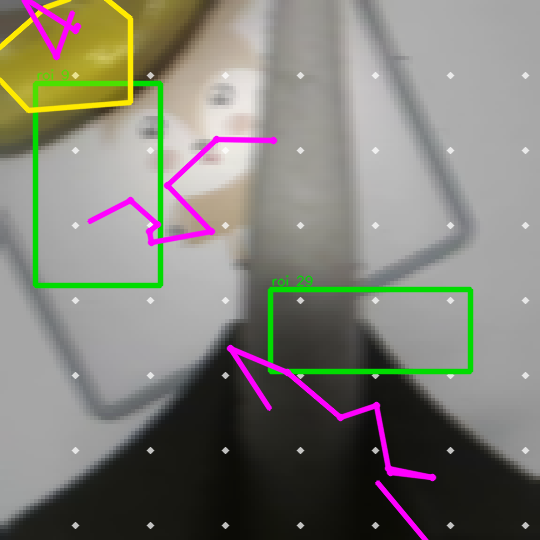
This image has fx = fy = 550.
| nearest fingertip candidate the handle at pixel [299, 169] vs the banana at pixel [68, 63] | The handle |
